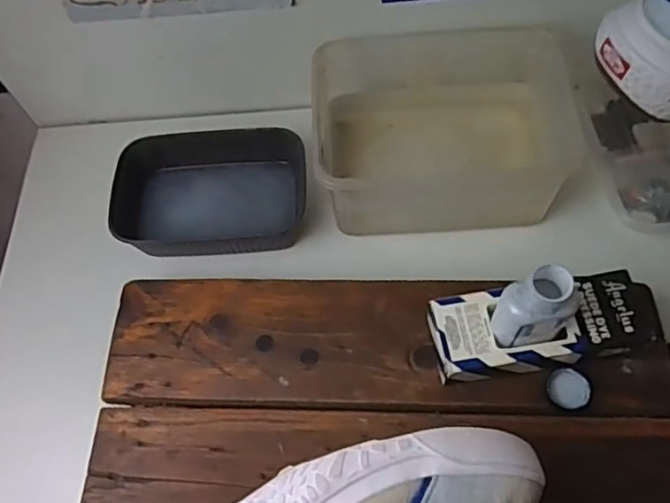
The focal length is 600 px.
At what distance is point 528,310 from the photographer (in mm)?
373

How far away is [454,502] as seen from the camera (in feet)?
0.994

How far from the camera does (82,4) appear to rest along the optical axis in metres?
0.501

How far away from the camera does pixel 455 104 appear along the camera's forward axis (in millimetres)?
565

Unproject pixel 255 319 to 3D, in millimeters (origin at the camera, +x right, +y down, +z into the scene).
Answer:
(-62, 52, 467)

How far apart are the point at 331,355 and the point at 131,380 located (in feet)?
0.497

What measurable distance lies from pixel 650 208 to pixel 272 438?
37.1 cm

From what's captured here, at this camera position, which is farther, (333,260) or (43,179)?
(333,260)

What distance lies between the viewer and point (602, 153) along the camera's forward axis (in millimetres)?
535

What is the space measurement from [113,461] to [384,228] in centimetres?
27.9

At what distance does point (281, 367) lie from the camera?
17.82 inches

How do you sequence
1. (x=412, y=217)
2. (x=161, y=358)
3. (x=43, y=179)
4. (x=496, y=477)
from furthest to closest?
(x=43, y=179) > (x=412, y=217) > (x=161, y=358) > (x=496, y=477)

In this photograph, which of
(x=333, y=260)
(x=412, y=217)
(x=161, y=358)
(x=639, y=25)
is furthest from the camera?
(x=333, y=260)

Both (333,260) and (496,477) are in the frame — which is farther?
(333,260)

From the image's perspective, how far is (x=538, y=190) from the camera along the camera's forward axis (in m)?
0.501

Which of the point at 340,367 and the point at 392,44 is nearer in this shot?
the point at 340,367

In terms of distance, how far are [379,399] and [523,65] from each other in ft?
1.063

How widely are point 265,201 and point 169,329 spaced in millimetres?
156

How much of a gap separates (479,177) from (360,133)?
5.03 inches

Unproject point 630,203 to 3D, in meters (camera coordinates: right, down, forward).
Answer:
(0.253, -0.041, 0.521)

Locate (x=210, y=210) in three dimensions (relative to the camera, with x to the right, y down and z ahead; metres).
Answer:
(-0.115, -0.038, 0.557)

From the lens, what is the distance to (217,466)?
426 millimetres

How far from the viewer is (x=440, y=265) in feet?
2.192
